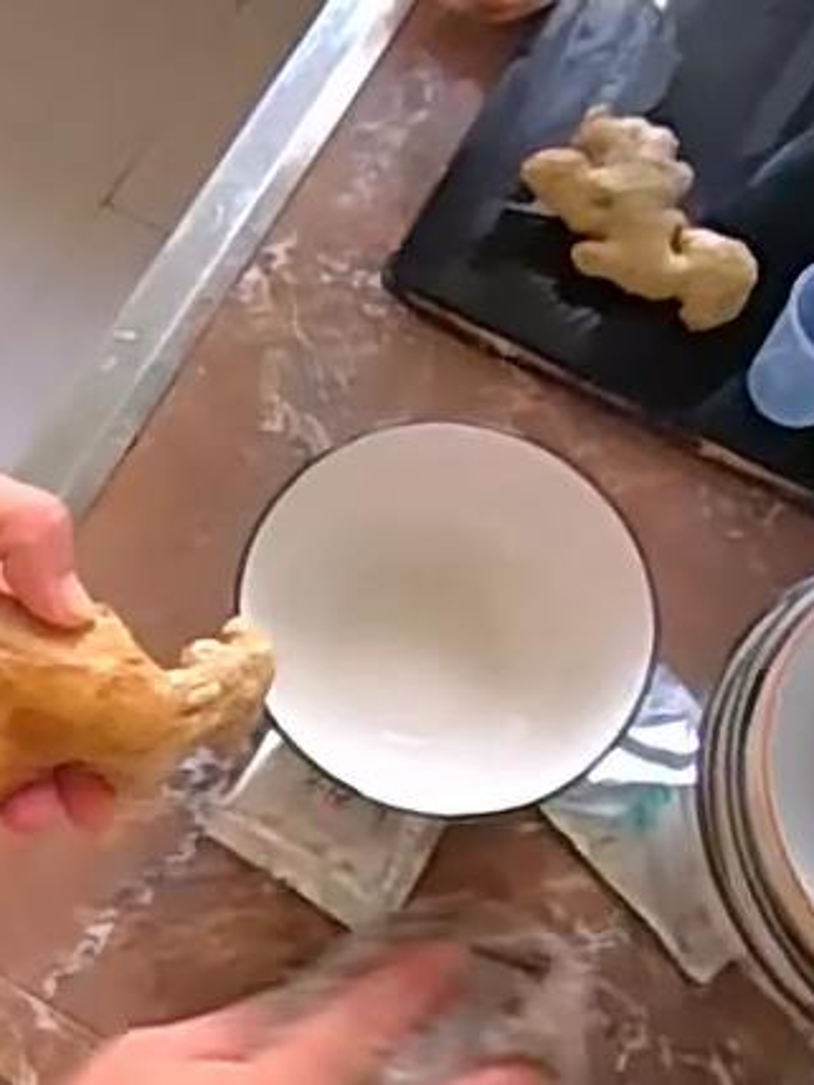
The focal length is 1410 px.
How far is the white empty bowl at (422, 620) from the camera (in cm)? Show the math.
Edge pixels: (236, 609), (656, 609)
True size ≈ 13.7 cm
Size in pixels = 656 − 236 = 420 px
Depth = focal length × true size / size in pixels = 1410 × 13.7 / 420 = 46.0 cm
